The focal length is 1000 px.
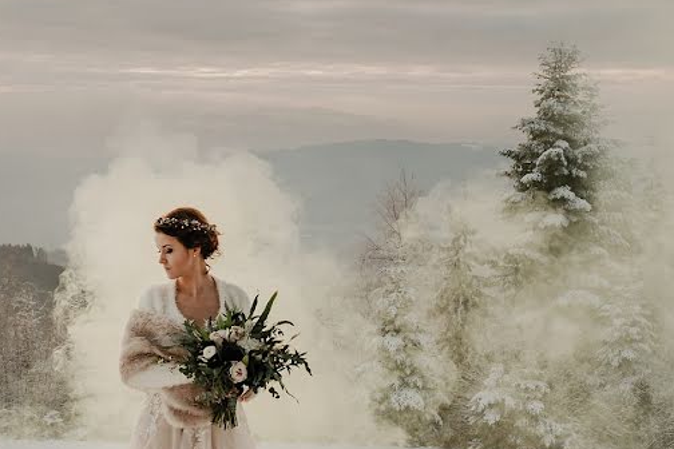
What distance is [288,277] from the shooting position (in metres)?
23.4

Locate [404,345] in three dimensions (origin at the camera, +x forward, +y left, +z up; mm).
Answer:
(24409, -1658, -2973)

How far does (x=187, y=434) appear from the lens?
234 inches

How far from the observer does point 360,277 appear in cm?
3169

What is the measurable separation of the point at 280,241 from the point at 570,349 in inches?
329

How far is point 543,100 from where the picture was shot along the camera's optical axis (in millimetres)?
27541

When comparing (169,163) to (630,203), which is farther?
(630,203)

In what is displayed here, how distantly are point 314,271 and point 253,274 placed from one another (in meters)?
2.70

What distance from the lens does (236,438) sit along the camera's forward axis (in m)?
6.03

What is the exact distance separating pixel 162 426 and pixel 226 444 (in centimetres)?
40

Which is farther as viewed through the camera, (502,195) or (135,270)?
(502,195)

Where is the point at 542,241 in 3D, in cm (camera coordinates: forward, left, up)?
(2666, -552, -45)

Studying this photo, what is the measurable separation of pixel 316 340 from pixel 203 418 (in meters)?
20.6

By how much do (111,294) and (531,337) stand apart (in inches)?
423

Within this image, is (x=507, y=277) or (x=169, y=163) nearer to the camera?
(x=169, y=163)

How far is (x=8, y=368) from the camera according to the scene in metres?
38.8

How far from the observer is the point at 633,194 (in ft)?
92.1

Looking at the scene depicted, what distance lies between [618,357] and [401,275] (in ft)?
19.6

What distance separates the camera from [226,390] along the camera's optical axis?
5.65 m

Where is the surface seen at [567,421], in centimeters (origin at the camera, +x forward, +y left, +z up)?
(2485, -584, -500)

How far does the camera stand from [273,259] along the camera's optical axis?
23112 mm
